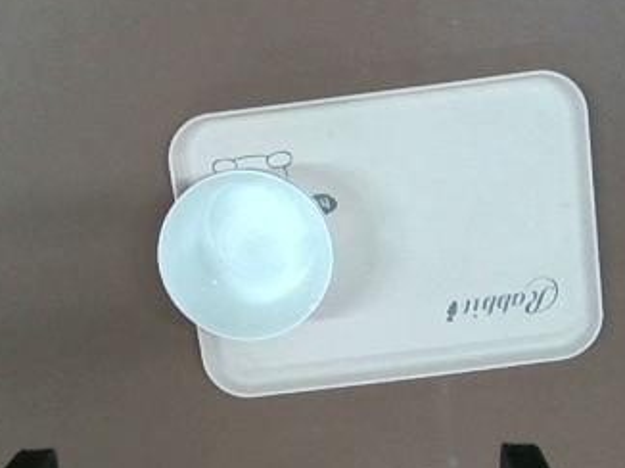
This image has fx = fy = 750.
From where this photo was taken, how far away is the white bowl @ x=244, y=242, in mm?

541mm or so.

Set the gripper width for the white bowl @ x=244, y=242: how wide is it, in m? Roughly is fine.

Close to 0.12m.

